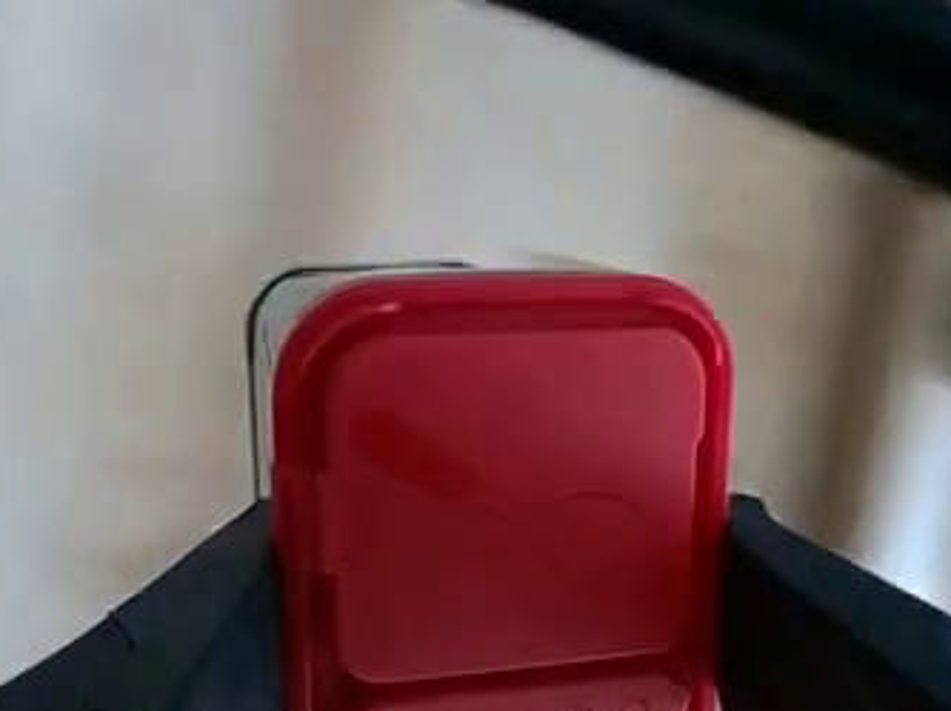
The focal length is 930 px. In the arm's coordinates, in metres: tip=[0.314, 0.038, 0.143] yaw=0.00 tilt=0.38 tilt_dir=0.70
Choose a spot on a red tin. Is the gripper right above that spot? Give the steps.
Red tin: pixel (498, 563)
Going straight down, the gripper lands at: (494, 537)
Offset right in the image ≈ -0.008 m
Offset up in the image ≈ 0.004 m
Image right, in the arm's axes = (cos(yaw), sin(yaw)) = (cos(0.00), sin(0.00)) = (1.000, 0.000)
Image up, in the arm's axes = (-sin(yaw), cos(yaw)) = (0.000, 1.000)
Move = offset right × image right + offset up × image up = -0.008 × (1.000, 0.000) + 0.004 × (0.000, 1.000) = (-0.008, 0.004) m
New position = tip + move = (0.314, 0.038) + (-0.008, 0.004) = (0.306, 0.042) m
Length of the move = √((-0.008)² + 0.004²) = 0.009 m
Lined up (within 0.02 m)? 0.009 < 0.02, so yes
